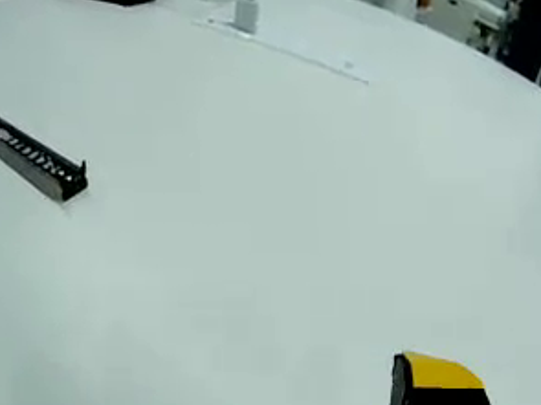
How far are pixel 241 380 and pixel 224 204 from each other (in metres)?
0.129

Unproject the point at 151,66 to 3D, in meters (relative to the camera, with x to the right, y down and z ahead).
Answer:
(-0.130, -0.153, 0.402)

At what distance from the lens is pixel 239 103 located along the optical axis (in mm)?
380

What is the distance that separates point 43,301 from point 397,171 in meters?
0.308

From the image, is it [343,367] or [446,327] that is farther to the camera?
[446,327]

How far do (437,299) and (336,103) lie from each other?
0.246 m

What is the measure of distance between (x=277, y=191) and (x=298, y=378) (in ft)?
0.475

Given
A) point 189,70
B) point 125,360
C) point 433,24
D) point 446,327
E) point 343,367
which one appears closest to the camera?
point 125,360

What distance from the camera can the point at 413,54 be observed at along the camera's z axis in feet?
2.051

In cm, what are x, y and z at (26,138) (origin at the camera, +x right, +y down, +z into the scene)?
(-19.6, -5.1, 26.7)

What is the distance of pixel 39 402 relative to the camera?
0.487 feet

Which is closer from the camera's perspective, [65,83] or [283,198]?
[283,198]

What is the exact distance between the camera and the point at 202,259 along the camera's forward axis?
0.780 feet

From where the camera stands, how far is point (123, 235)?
0.235 meters

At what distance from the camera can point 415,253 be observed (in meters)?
0.283

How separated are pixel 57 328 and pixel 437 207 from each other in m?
0.308

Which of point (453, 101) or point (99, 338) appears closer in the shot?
point (99, 338)

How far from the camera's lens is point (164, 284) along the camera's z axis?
8.60 inches

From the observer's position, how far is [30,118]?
296mm

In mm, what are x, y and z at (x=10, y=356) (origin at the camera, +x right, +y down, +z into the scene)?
(-129, 86, 159)

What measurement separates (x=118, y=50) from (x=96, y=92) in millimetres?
109

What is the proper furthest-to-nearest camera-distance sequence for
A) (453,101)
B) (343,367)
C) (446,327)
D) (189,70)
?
(453,101), (189,70), (446,327), (343,367)

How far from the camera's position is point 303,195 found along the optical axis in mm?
302
